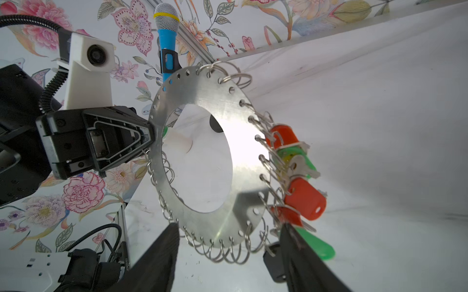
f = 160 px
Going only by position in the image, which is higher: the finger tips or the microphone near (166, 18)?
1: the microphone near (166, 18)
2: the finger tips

1

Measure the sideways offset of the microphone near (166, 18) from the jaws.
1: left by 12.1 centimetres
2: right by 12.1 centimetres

1

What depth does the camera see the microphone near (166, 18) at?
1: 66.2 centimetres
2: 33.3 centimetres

2

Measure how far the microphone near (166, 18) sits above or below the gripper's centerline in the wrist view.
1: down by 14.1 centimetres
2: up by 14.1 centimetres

2

